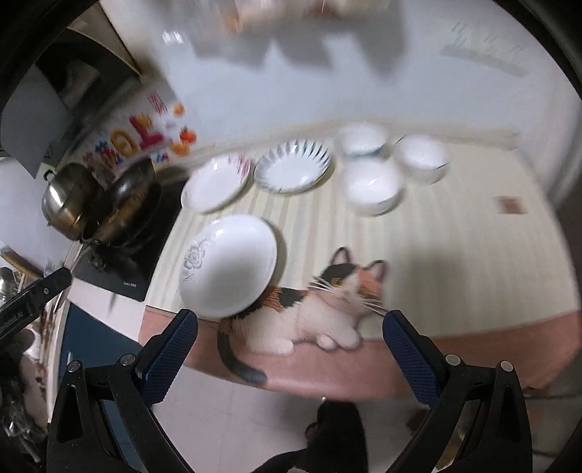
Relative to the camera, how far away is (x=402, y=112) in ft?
1.386

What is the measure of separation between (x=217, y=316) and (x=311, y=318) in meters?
0.162

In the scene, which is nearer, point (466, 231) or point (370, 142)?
point (466, 231)

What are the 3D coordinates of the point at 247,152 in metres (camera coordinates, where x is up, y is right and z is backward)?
(0.276, -0.123, -0.609)

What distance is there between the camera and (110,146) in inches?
23.85

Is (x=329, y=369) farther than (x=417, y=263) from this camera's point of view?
No

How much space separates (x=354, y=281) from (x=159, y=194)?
56.3 centimetres

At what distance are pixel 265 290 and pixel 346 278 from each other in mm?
138

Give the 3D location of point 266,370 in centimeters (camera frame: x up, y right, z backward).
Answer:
(-19.1, -3.6, -30.8)

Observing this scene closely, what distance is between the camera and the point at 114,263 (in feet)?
1.851

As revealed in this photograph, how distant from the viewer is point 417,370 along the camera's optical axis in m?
0.072

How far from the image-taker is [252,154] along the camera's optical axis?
1.968ft

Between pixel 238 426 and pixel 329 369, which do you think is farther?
pixel 238 426

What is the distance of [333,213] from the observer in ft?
1.382

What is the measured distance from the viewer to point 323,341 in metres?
0.309

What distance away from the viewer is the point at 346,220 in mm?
404

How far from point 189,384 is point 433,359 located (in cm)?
146.1
